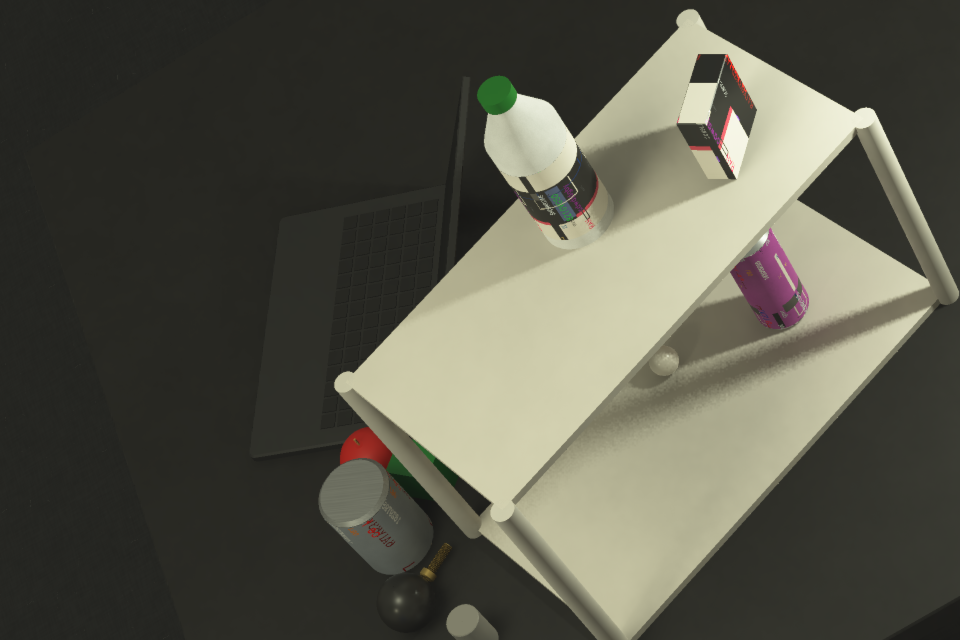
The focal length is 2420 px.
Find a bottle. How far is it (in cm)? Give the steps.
Position in the image: (544, 166)
Endpoints: (508, 182), (573, 138)
Size in pixels = √((573 − 508)² + (182 − 138)²) = 78 px
Actual size ≈ 6.5 cm
Depth = focal length × actual size ÷ size in pixels = 2420 × 6.5 ÷ 78 = 201.7 cm
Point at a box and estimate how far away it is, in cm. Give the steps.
Position in the image: (717, 116)
Endpoints: (702, 167), (732, 64)
Size in pixels = √((732 − 702)² + (167 − 64)²) = 107 px
Actual size ≈ 9.0 cm
Depth = focal length × actual size ÷ size in pixels = 2420 × 9.0 ÷ 107 = 203.6 cm
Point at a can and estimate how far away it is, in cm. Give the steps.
Position in the image: (376, 516)
Endpoints: (333, 470), (419, 562)
Size in pixels = √((419 − 333)² + (562 − 470)²) = 126 px
Actual size ≈ 12.6 cm
Depth = focal length × actual size ÷ size in pixels = 2420 × 12.6 ÷ 126 = 242.0 cm
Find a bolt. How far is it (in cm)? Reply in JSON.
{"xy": [435, 563], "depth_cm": 231.8}
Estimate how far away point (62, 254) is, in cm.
276.9
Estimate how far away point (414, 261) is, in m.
2.530
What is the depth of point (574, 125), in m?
2.556
